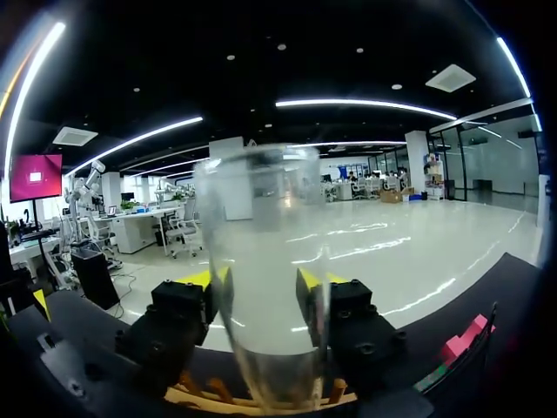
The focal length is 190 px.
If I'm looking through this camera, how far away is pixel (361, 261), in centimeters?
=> 194 cm
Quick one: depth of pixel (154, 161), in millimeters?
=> 4843 mm
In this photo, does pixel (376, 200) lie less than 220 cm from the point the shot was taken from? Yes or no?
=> No
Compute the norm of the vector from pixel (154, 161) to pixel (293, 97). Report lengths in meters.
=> 4.41 m
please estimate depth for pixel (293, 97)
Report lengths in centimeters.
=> 320 cm
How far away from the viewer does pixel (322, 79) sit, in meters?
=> 2.59 m
